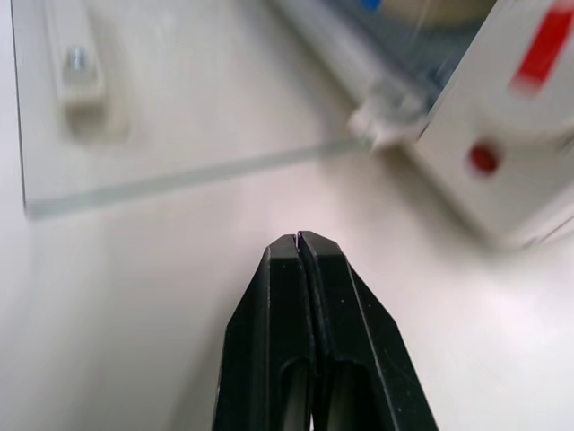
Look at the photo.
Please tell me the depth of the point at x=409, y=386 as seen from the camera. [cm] 5.5
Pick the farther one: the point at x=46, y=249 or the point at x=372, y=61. point at x=372, y=61
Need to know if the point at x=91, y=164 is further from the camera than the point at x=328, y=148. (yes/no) no
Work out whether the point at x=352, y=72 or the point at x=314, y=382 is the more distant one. point at x=352, y=72
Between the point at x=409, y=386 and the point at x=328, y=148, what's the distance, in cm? 14.0
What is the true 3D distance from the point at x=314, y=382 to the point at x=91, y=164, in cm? 13.9
